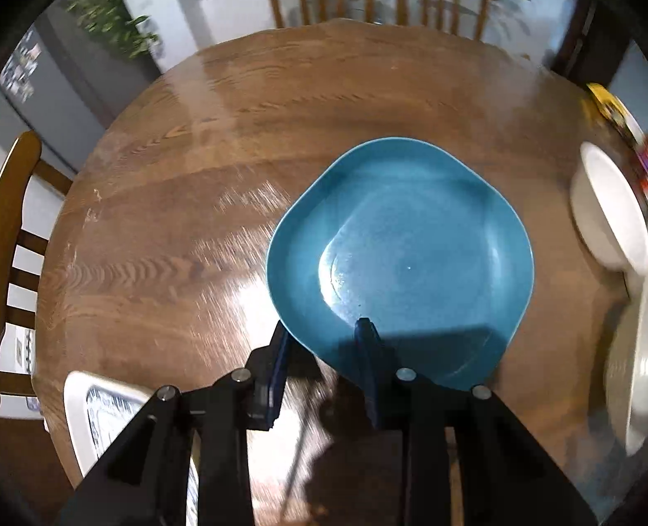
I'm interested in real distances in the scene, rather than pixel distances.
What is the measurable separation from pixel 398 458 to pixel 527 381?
0.301 feet

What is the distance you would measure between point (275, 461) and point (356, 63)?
0.349m

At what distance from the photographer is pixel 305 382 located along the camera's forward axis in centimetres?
12.2

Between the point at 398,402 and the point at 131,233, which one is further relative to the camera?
the point at 131,233

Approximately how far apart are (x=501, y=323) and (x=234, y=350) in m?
0.147

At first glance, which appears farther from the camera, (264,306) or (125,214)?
(125,214)

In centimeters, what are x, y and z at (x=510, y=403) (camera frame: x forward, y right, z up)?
(10.4, 11.2, -8.5)

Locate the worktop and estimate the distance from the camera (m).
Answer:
[181,200], 0.167 m

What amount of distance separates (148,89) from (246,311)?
1.339 ft

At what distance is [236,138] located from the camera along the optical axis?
0.599 feet

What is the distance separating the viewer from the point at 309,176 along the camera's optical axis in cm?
16.2

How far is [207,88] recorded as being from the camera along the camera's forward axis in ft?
0.731

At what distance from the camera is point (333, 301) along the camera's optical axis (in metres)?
0.131

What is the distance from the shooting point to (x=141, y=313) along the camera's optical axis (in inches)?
5.55

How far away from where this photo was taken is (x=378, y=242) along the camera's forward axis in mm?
133

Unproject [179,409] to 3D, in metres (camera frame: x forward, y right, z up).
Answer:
(0.062, -0.047, -0.047)

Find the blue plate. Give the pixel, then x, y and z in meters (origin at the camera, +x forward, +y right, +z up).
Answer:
[402, 258], at (0.129, 0.041, 0.002)

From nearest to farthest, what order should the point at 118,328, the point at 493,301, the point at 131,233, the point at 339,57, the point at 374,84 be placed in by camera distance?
the point at 493,301, the point at 118,328, the point at 131,233, the point at 374,84, the point at 339,57

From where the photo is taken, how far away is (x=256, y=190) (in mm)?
162
